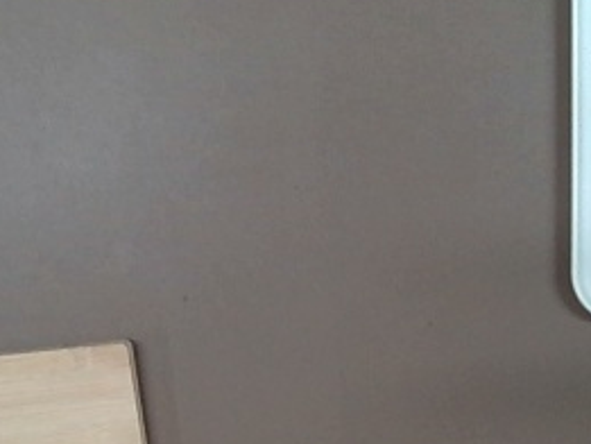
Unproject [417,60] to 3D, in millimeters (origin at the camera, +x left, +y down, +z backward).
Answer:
(-79, -103, -587)

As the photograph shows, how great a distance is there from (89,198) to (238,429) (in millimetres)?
187

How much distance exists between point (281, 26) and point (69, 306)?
23.4 centimetres

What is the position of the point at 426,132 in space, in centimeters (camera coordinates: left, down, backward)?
(-8.6, -5.7, -58.8)

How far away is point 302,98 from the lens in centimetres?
58.8

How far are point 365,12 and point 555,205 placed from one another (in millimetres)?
177

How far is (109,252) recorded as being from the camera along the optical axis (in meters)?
0.594

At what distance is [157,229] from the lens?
0.593 meters

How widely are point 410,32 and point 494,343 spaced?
212 millimetres

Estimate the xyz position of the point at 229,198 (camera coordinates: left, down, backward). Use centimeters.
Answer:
(4.4, -1.4, -59.1)

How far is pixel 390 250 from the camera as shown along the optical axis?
23.30 inches

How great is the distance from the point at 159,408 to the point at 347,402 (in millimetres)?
130

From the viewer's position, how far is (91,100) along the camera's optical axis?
0.590 metres

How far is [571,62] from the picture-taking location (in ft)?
1.920

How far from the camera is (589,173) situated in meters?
0.586

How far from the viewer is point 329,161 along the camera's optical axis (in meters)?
0.590

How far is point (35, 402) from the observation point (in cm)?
58.5

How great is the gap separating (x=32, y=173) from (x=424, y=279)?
0.891 ft
